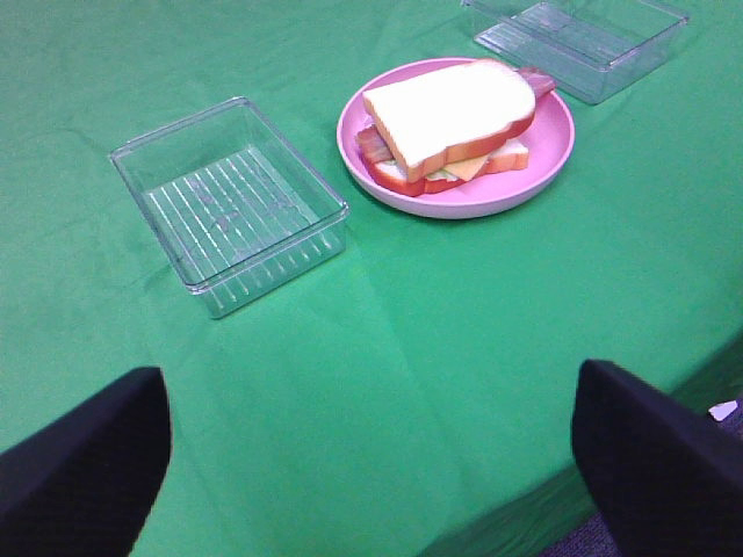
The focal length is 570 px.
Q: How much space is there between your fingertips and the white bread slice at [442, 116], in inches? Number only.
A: 16.1
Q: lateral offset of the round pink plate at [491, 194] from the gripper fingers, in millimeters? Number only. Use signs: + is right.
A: 111
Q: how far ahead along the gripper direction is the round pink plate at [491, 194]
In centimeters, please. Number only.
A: 37.9
